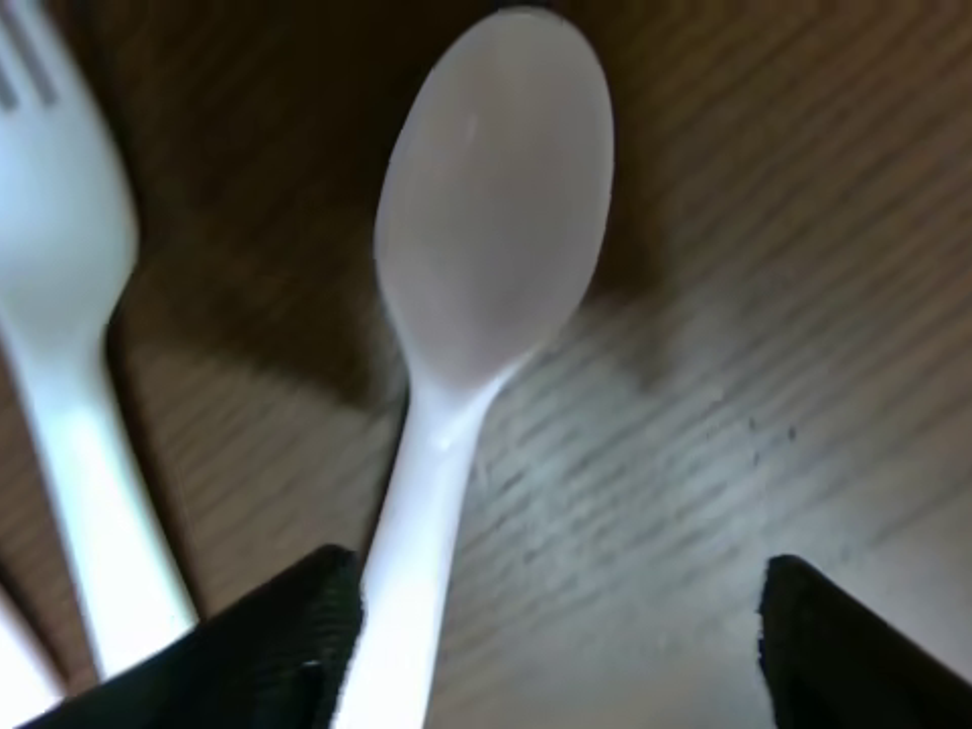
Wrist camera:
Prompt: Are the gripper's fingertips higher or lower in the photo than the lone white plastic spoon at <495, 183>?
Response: lower

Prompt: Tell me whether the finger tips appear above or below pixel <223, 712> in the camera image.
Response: above

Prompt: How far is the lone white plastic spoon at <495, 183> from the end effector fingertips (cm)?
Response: 6.4 cm

